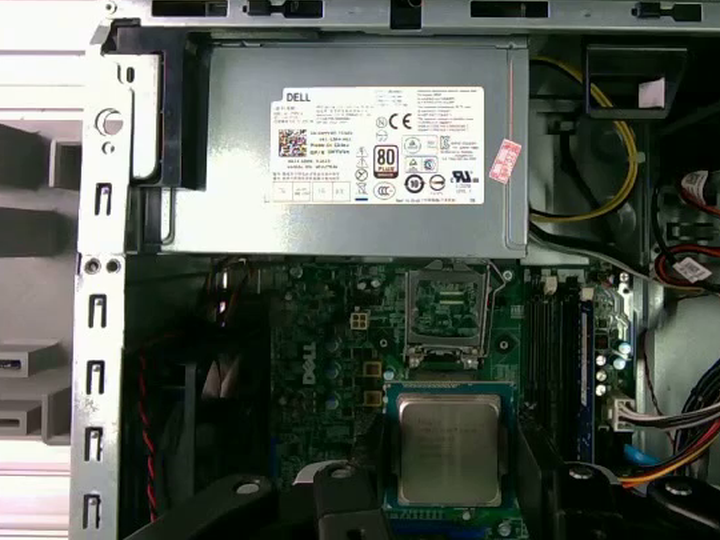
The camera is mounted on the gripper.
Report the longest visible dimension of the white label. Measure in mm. The estimated length of the white label is 77 mm.
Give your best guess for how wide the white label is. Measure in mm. The white label is approximately 43 mm in width.
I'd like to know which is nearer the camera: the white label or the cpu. For the white label versus the cpu, closer to the camera is the cpu.
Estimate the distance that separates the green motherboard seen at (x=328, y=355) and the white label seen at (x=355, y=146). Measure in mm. The straight-line distance between the green motherboard and the white label is 180 mm.
